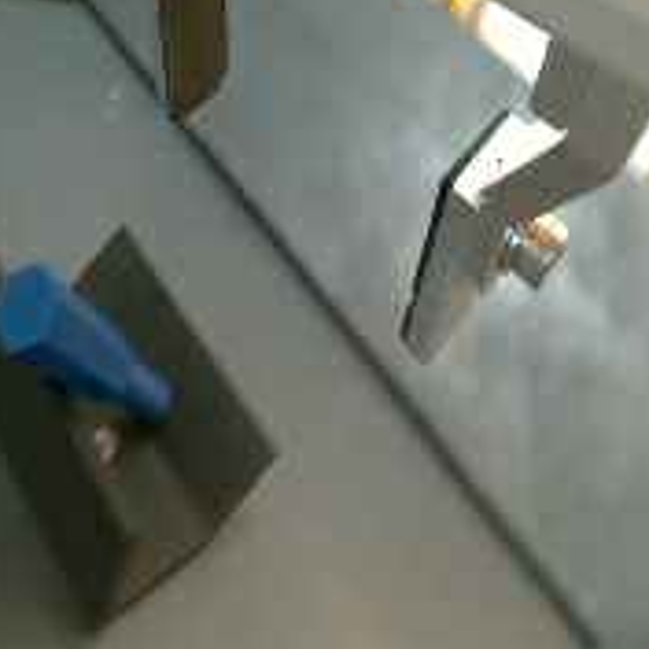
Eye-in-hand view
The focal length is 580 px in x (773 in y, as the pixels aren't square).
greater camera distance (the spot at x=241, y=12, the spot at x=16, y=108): The spot at x=241, y=12
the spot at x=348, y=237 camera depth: 416 millimetres
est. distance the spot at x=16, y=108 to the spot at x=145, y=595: 270 millimetres
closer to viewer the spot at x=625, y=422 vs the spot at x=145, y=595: The spot at x=145, y=595
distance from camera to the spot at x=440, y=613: 296 millimetres
